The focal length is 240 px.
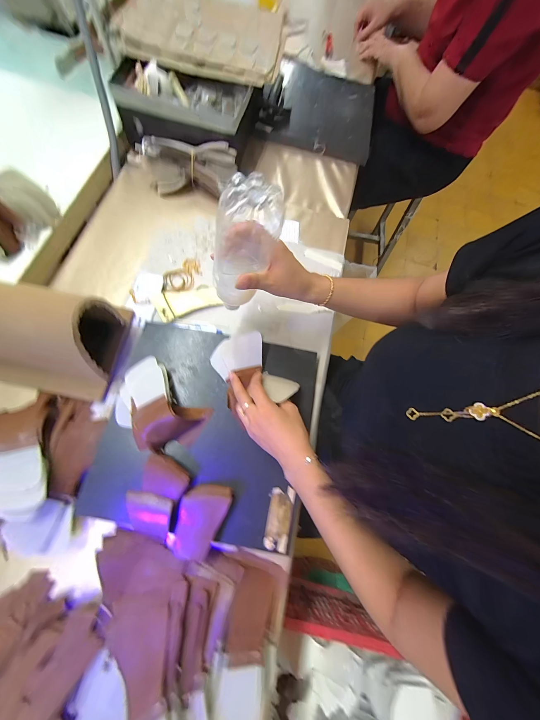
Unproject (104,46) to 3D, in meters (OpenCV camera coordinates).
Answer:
(-0.360, -0.683, 0.529)

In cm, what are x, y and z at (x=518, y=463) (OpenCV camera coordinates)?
(15.5, 6.5, 15.1)

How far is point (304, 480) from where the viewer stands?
1.006ft

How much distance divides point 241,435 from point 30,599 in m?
0.33

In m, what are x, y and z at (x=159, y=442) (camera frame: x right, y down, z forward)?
(-0.155, 0.116, 0.339)

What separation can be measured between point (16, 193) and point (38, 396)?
0.34m

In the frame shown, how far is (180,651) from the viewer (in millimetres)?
276

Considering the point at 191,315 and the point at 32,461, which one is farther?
the point at 191,315

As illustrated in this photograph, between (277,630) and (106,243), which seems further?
(106,243)

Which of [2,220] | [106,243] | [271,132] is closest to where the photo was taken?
[2,220]

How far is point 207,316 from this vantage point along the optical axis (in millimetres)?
447

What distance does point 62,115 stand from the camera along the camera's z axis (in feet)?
1.78

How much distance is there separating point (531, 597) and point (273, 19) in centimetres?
101.2

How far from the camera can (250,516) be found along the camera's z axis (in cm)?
34.8

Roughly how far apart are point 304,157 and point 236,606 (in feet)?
2.94

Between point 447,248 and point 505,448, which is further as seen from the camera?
point 447,248

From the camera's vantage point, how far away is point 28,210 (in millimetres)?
410

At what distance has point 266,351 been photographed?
0.42 meters

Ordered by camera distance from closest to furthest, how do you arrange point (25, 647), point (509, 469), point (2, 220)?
point (509, 469), point (25, 647), point (2, 220)

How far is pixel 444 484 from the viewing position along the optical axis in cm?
17.1

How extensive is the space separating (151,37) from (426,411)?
886 millimetres

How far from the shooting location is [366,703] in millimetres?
528

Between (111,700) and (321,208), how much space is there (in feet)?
2.81
